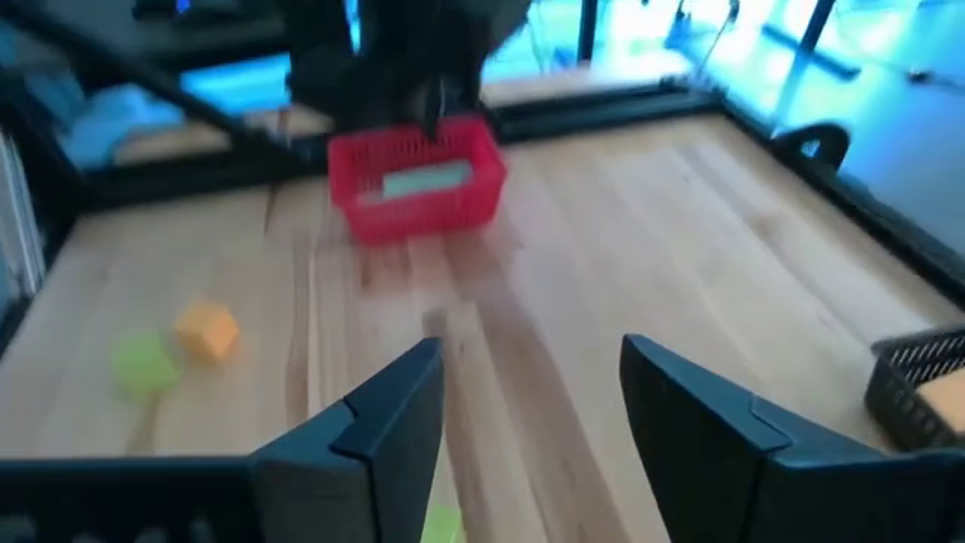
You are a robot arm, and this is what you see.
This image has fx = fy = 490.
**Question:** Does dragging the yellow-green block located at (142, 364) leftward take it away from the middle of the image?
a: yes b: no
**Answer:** a: yes

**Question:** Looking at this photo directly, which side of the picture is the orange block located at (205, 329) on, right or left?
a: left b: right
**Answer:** a: left

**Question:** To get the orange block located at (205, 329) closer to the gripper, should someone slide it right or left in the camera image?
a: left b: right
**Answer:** b: right

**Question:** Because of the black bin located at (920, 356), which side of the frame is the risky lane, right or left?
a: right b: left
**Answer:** a: right

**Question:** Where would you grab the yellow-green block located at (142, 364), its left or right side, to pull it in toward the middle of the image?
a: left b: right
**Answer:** b: right

